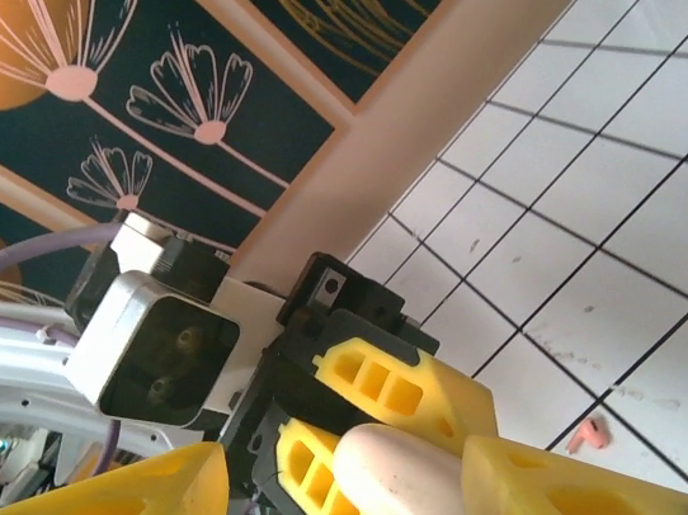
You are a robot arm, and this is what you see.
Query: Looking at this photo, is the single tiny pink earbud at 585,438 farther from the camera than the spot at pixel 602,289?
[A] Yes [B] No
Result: B
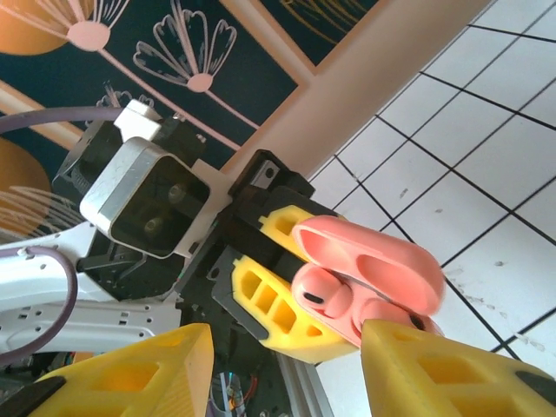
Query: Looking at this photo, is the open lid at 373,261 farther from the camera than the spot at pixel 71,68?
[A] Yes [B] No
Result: B
